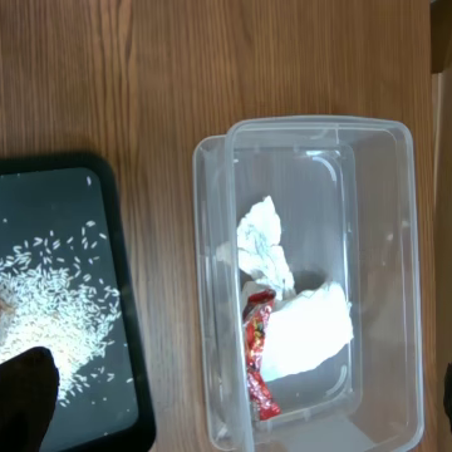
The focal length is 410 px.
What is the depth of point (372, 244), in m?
0.448
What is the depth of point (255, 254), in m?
0.407
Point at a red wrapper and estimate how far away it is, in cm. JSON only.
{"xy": [261, 300], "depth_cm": 37.8}
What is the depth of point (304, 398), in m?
0.466
